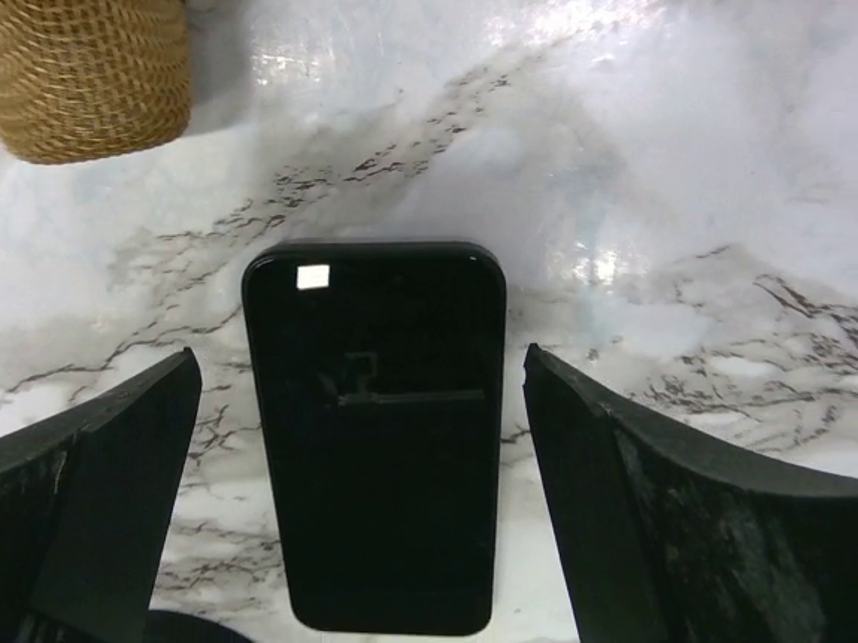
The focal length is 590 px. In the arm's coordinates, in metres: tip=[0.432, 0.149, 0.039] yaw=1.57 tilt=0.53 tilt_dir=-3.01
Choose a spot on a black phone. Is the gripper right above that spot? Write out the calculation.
Black phone: at (375, 337)
Where the gripper would land: (367, 338)
Error right in the picture ≈ 0.003 m
Error up in the picture ≈ 0.000 m
Picture right, in the arm's axes = (cos(yaw), sin(yaw)) = (cos(1.57), sin(1.57)) = (0.001, 1.000)
Picture up, in the arm's axes = (-sin(yaw), cos(yaw)) = (-1.000, 0.001)
Move = error right × picture right + error up × picture up = 0.003 × (0.001, 1.000) + 0.000 × (-1.000, 0.001) = (0.000, 0.003) m
Goal = tip + move = (0.432, 0.149) + (0.000, 0.003) = (0.432, 0.152) m
Length of the move = √(0.000² + 0.003²) = 0.003 m
Lined up (within 0.02 m)? 0.003 < 0.02, so yes
